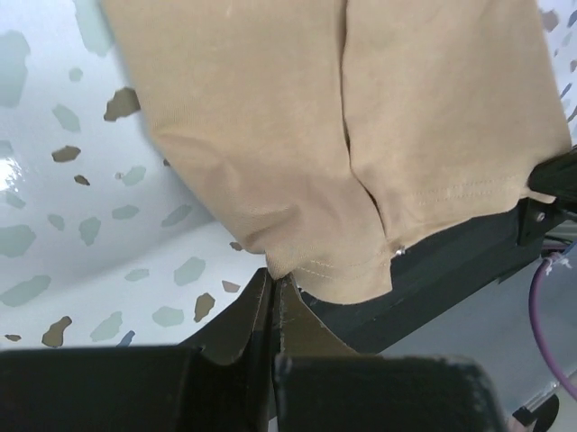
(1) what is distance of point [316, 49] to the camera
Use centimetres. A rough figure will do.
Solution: Maybe 17 centimetres.
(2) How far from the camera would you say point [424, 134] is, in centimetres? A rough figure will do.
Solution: Approximately 22 centimetres.
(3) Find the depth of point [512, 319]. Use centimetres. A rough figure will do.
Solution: Point [512, 319] sits about 43 centimetres away.
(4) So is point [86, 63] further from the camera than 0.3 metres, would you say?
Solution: nope
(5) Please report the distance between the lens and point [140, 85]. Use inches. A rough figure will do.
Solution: Roughly 6 inches from the viewpoint.
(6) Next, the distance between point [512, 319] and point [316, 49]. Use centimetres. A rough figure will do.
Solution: They're about 42 centimetres apart.
